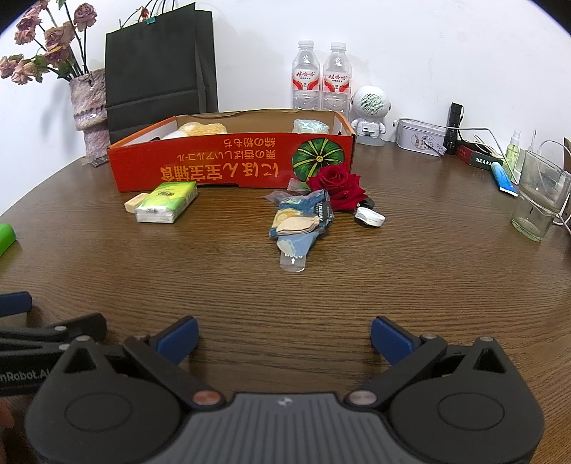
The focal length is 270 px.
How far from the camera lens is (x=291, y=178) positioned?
29.6 cm

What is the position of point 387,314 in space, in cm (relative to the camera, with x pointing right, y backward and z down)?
(6.5, -16.3, 3.9)

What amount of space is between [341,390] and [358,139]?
0.521m

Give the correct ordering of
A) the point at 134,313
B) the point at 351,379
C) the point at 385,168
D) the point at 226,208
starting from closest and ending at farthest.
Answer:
the point at 351,379 < the point at 134,313 < the point at 226,208 < the point at 385,168

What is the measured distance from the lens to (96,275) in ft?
0.617

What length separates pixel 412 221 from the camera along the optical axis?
10.21 inches

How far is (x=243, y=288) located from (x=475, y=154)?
592 mm

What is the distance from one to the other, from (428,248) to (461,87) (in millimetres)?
550

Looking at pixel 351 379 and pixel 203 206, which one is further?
pixel 203 206

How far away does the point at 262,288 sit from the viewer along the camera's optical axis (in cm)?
18.3

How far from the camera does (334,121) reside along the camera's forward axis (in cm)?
43.0

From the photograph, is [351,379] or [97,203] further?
[97,203]

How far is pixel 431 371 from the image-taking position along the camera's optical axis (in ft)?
0.241

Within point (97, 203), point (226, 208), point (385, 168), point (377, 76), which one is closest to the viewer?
point (226, 208)

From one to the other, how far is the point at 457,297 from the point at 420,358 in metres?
0.134

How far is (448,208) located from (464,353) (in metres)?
0.278

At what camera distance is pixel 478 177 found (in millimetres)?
418

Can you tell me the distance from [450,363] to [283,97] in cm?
60.9

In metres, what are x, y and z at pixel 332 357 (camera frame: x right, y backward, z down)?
(0.025, -0.140, 0.057)

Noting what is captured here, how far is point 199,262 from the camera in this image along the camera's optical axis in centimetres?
20.4

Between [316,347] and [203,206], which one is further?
[203,206]

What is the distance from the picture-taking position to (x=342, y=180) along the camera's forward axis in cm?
25.2

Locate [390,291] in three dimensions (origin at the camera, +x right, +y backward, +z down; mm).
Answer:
(73, -180, 26)
